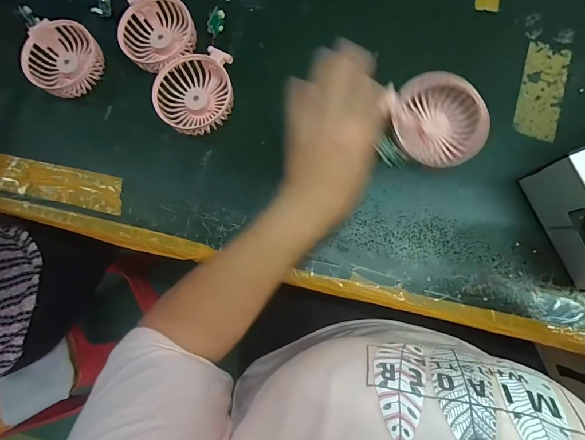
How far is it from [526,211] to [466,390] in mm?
210

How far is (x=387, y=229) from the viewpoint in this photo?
0.360m

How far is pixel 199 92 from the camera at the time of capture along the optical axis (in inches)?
15.42

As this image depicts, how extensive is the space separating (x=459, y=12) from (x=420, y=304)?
1.141 feet

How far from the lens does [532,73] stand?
14.47 inches

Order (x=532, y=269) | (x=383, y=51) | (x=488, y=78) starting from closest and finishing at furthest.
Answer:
(x=532, y=269) → (x=488, y=78) → (x=383, y=51)

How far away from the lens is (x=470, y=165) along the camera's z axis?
358 mm

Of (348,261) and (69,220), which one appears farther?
(69,220)

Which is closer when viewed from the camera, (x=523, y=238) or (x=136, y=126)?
(x=523, y=238)

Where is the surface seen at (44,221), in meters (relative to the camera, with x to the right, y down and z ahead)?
(-0.306, 0.002, 0.407)

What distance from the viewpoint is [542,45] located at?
37.2 centimetres

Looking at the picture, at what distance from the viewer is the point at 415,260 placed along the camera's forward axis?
351 mm

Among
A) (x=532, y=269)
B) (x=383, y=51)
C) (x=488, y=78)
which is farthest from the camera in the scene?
(x=383, y=51)

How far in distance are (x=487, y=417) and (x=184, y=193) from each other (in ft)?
1.148

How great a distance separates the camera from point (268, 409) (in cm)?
22.8

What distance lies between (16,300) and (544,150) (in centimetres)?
73.7

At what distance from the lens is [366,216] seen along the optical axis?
0.364m

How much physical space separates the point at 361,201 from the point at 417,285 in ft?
0.354

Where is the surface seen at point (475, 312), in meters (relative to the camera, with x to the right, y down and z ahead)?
(0.189, 0.095, 0.335)

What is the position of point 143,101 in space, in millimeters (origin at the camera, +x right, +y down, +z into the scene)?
(-185, -147, 410)

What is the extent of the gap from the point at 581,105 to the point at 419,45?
189 mm

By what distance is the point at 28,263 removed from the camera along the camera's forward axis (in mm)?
521
